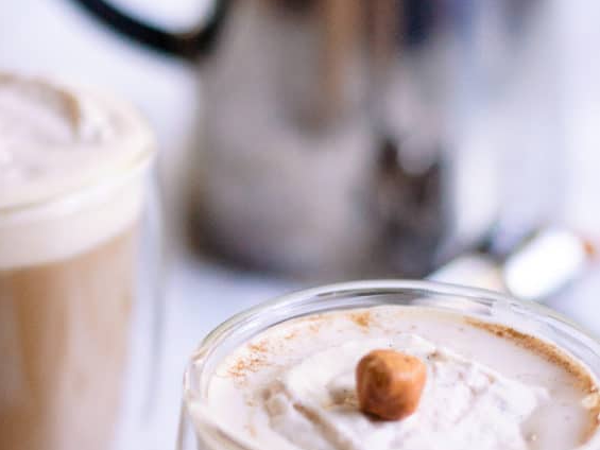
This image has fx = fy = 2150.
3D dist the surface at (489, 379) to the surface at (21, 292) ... 151 mm
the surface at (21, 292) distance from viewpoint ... 554 mm
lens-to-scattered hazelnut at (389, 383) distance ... 427 mm
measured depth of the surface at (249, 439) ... 435 mm
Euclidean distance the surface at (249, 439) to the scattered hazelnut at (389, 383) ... 31 mm
